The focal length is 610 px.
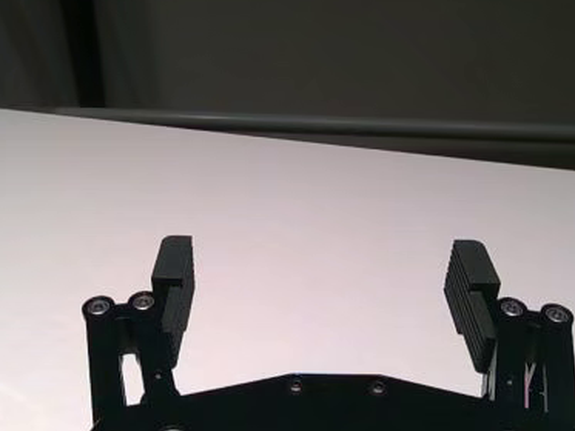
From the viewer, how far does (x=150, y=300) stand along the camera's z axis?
153 millimetres

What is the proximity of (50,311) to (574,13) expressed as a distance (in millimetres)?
820

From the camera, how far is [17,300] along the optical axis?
0.322m

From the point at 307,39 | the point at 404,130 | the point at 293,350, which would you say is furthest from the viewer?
the point at 307,39

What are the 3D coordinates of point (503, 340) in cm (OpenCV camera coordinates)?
(5.0, 2.9, 14.1)

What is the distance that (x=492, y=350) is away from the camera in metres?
0.145

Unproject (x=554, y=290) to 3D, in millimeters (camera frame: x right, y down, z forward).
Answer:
(143, 40, 328)

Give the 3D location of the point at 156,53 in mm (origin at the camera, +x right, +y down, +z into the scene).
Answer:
(-205, -255, 936)

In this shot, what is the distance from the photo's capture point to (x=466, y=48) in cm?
88.6

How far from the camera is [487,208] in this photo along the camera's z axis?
39.4cm

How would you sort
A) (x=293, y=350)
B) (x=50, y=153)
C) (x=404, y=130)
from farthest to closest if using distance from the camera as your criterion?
(x=404, y=130)
(x=50, y=153)
(x=293, y=350)

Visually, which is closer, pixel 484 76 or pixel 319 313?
pixel 319 313

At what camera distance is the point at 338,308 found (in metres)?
0.317

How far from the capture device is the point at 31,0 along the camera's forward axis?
0.847 meters

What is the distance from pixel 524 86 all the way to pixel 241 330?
2.503ft

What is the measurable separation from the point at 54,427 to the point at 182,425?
176mm

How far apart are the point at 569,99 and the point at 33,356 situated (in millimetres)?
872

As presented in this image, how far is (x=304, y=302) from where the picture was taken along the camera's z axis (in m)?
0.322

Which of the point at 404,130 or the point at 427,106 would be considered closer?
the point at 404,130

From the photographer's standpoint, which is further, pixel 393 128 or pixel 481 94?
pixel 481 94

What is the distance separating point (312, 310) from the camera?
0.316 metres

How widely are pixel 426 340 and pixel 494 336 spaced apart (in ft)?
0.521

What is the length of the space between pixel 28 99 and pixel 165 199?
57.5 centimetres
